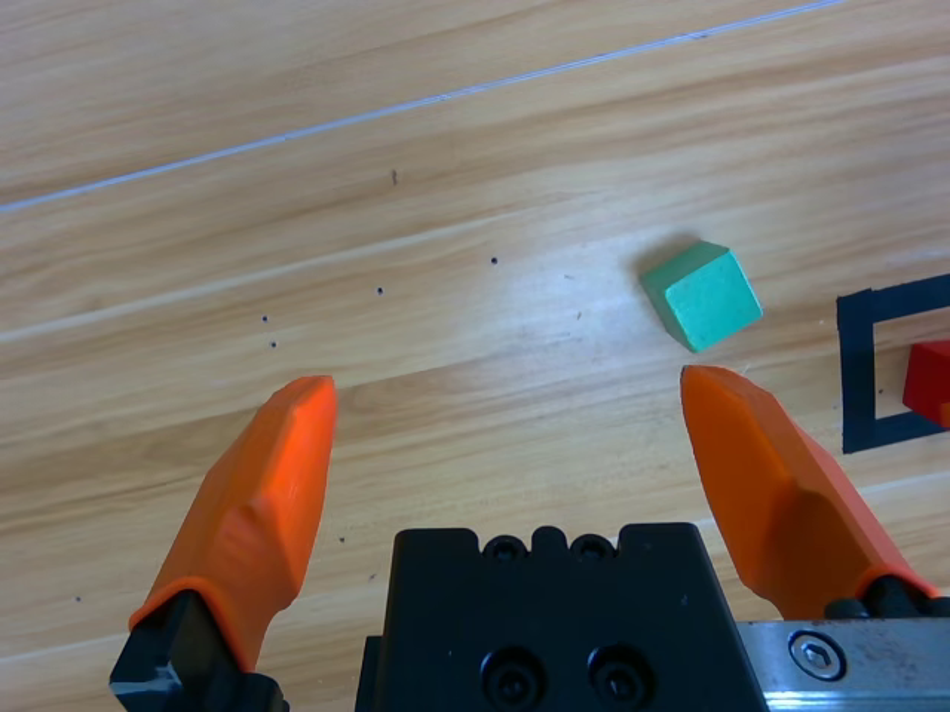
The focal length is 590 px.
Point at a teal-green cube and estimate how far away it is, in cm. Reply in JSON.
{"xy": [701, 292], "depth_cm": 29.4}
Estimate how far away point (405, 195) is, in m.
0.320
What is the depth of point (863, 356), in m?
0.346
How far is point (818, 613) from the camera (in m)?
0.096
